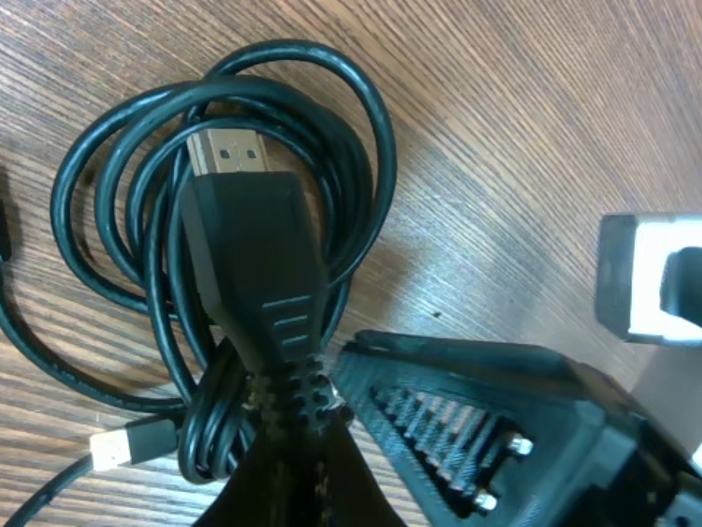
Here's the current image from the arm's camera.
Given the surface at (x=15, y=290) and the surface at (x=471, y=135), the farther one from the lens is the surface at (x=471, y=135).
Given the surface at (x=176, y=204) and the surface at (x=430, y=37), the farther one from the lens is the surface at (x=430, y=37).
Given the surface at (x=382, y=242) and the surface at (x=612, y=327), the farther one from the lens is the surface at (x=382, y=242).
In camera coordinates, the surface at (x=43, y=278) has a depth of 15 cm.
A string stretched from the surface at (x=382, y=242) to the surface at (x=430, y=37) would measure 8 cm.
